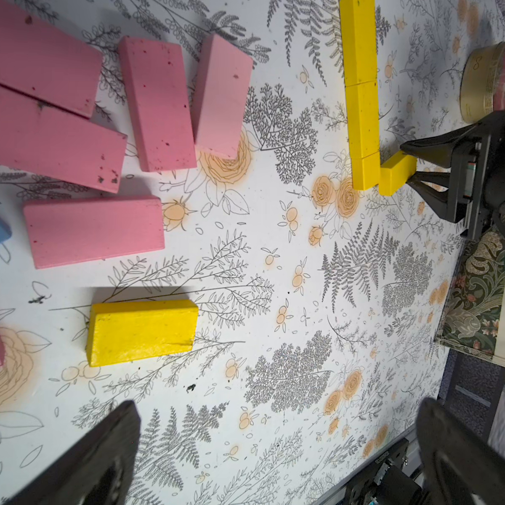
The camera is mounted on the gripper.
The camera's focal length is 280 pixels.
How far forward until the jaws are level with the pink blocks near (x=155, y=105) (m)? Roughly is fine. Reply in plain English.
In the gripper's forward direction, the gap from the tips to the pink blocks near (x=155, y=105) measures 0.10 m.
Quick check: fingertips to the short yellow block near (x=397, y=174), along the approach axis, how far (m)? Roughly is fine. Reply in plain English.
In the pointing direction, the distance still to close between the jaws and the short yellow block near (x=397, y=174) is 0.25 m.
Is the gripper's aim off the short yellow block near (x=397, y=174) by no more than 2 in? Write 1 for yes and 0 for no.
0
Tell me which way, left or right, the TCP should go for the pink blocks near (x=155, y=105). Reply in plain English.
With the gripper as reference, the pink blocks near (x=155, y=105) sits to the left.
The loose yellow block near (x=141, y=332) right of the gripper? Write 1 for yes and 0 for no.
0
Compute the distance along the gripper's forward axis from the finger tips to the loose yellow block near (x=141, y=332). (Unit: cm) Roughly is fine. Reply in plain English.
Counting only the direction the gripper points, the loose yellow block near (x=141, y=332) is ahead of the jaw tips by 7 cm.
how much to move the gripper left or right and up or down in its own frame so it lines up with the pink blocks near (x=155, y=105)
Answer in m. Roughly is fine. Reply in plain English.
The alignment correction needed for the pink blocks near (x=155, y=105) in the tool frame is 0.06 m left and 0.08 m up.
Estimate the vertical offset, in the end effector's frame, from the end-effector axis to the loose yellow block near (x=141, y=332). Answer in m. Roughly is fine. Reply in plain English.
The TCP, moving up or down in the tool frame to center on the loose yellow block near (x=141, y=332), needs to go 0.03 m down.
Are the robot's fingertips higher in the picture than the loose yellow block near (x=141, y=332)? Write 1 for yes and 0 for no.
0.
